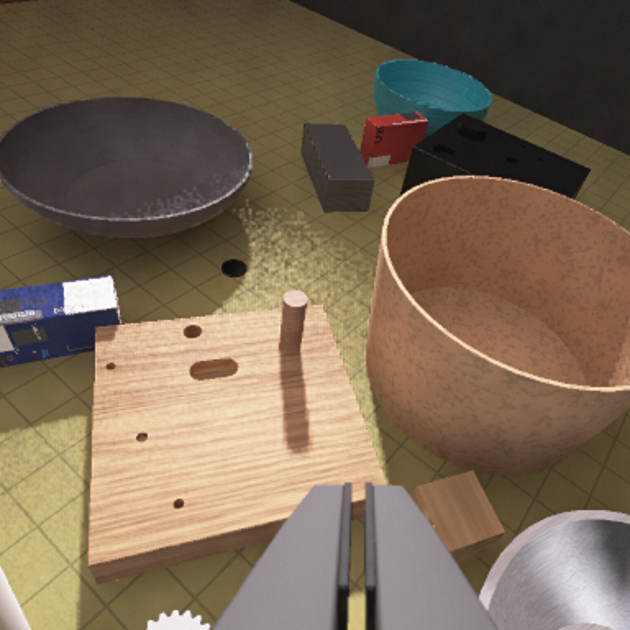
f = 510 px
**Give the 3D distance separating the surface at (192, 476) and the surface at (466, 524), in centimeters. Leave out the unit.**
13

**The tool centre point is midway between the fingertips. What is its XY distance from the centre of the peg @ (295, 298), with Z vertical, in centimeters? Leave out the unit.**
15

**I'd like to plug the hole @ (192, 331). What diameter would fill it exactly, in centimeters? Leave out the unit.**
1

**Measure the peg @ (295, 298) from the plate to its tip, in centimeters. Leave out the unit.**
4

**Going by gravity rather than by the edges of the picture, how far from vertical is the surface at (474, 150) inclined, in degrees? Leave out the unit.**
90

